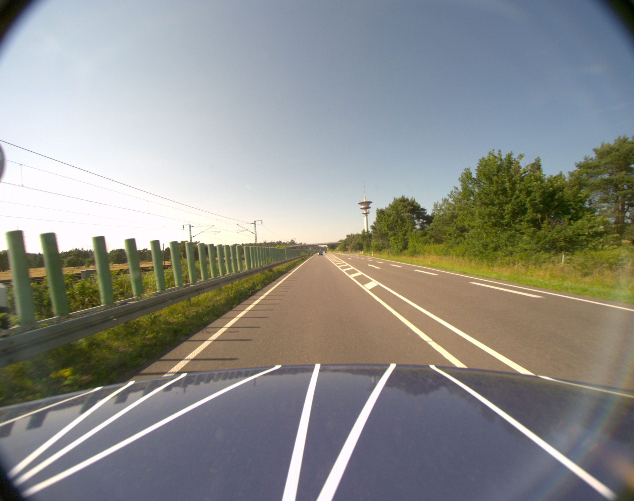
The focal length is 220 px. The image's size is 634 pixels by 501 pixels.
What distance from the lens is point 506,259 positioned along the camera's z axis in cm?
1386

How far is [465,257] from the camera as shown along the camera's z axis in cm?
1873

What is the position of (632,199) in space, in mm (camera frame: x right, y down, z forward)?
(44824, -7669, 31747)

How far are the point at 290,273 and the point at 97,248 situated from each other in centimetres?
1322

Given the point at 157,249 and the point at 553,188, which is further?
the point at 553,188

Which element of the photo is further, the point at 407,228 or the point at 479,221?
the point at 407,228

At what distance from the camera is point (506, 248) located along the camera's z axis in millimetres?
14103

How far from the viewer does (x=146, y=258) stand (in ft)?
16.4

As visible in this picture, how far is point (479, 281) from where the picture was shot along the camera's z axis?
10696 millimetres

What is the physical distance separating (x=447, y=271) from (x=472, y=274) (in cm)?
249

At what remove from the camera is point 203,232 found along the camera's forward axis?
148 ft

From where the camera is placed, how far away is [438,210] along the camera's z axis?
42.5 metres

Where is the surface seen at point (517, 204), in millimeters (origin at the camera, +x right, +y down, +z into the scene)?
(11731, -2828, 13114)

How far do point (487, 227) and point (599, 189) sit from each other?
43.5 meters

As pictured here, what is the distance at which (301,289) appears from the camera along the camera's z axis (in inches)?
376

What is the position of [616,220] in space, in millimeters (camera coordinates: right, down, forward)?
(47051, -5184, 35131)

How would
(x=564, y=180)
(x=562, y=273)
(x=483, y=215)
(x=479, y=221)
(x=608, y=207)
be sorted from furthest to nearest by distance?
(x=608, y=207)
(x=479, y=221)
(x=483, y=215)
(x=564, y=180)
(x=562, y=273)

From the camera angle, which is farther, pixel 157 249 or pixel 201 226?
pixel 201 226

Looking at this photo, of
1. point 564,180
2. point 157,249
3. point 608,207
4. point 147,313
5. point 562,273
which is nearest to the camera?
point 147,313

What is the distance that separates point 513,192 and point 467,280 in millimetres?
7260

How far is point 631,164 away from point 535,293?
45400 mm

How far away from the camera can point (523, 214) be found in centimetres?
1396

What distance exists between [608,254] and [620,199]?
42.0m
